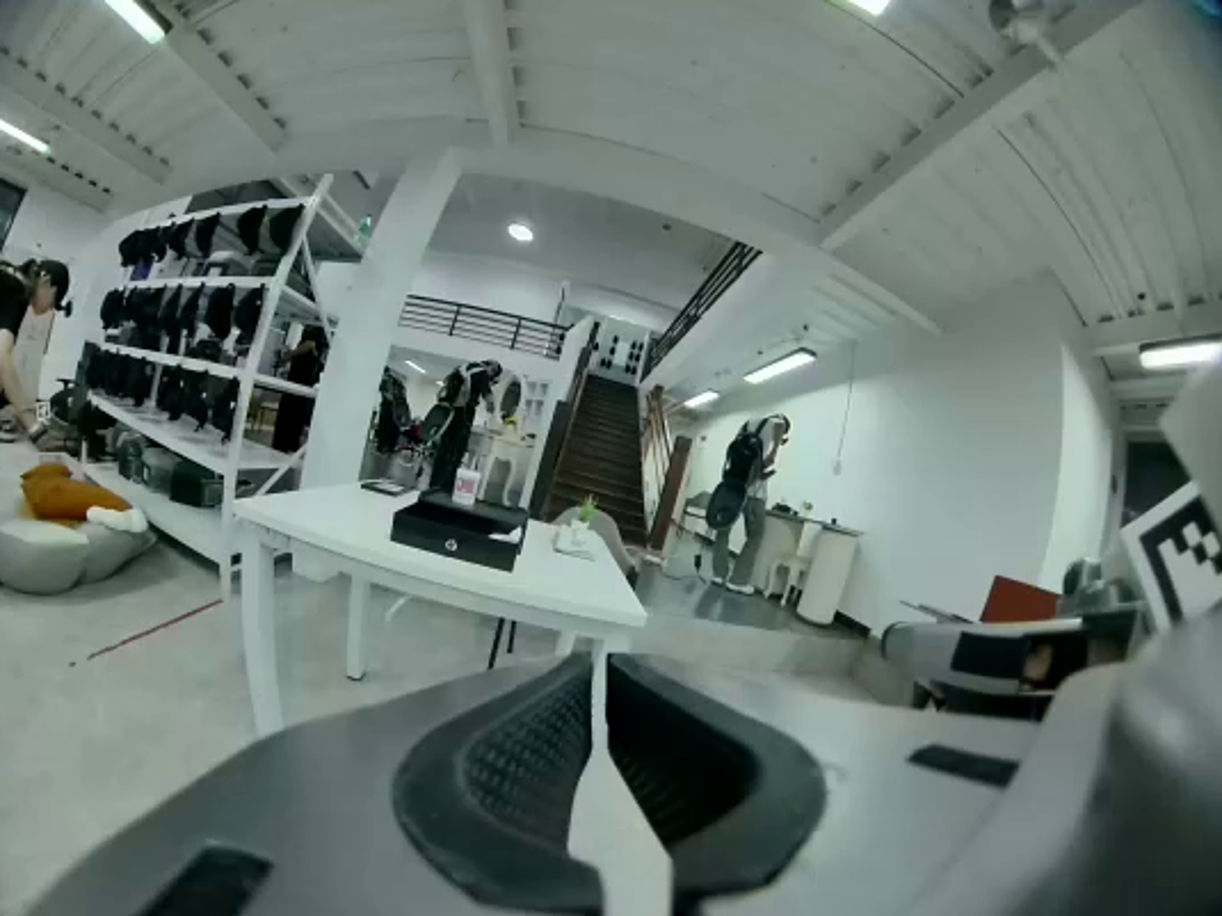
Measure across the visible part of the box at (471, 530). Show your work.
True span ≈ 23.9 cm
Endpoints: (396, 514), (521, 542)
Span in pixels = √((521 - 396)² + (542 - 514)²) = 128 px
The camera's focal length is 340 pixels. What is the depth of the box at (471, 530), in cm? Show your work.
Distance from the camera = focal length · true span / span in pixels = 340 · 23.9 / 128 = 63.5 cm
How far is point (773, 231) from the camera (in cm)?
170.2
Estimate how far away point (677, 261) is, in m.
5.50
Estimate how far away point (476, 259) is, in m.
5.61
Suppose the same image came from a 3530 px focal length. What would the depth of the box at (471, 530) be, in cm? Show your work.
Distance from the camera = focal length · true span / span in pixels = 3530 · 23.9 / 128 = 659.1 cm
